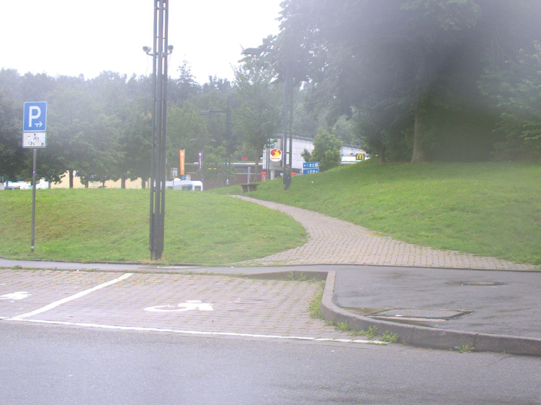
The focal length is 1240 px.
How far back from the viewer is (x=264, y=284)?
61.4ft

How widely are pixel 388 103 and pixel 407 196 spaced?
504 inches

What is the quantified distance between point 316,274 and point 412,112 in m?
31.1

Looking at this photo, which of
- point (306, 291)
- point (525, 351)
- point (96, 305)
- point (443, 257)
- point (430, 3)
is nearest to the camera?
point (525, 351)

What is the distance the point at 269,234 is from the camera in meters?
25.5

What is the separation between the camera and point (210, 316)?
14.8 metres

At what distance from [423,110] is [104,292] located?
100 ft

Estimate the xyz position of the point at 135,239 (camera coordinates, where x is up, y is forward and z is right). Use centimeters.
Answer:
(-78, 2627, -285)

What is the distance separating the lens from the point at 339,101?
182ft

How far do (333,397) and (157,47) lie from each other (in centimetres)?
1509

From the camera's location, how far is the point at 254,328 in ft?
44.1

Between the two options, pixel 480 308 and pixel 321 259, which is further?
pixel 321 259

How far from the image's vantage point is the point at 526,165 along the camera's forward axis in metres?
40.5

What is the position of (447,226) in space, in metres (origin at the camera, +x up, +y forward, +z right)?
(-0.53, 27.14, 3.87)

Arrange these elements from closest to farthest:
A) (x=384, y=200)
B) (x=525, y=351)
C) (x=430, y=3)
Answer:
1. (x=525, y=351)
2. (x=384, y=200)
3. (x=430, y=3)

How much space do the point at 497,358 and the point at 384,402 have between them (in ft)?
7.89

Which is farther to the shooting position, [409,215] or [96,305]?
[409,215]

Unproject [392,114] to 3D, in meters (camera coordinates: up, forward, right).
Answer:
(3.42, 48.81, 4.80)

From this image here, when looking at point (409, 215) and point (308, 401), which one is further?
point (409, 215)

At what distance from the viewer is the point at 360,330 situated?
41.9 ft

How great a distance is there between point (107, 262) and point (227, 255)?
228 centimetres

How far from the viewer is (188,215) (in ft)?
90.7

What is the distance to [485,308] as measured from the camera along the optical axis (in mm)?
13712
